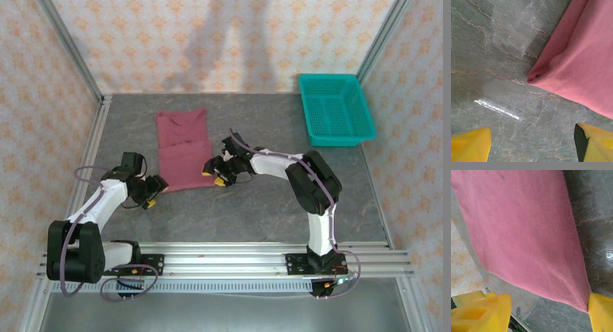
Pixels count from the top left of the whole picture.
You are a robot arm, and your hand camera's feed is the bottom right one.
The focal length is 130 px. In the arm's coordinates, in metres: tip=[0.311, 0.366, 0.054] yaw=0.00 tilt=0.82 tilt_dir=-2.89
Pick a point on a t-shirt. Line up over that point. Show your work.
T-shirt: at (521, 227)
Going straight down, the gripper lands at: (568, 283)
Gap right in the image ≈ -0.059 m
Gap up in the image ≈ 0.028 m
Image right, in the arm's axes = (cos(yaw), sin(yaw)) = (cos(0.00), sin(0.00)) = (1.000, 0.000)
Image up, in the arm's axes = (-sin(yaw), cos(yaw)) = (0.000, 1.000)
Move = gap right × image right + gap up × image up = -0.059 × (1.000, 0.000) + 0.028 × (0.000, 1.000) = (-0.059, 0.028) m
Goal = tip + move = (0.311, 0.366) + (-0.059, 0.028) = (0.252, 0.394) m
Distance to move = √((-0.059)² + 0.028²) = 0.065 m
Lined up already (within 0.02 m)? 0.065 ≥ 0.02, so no
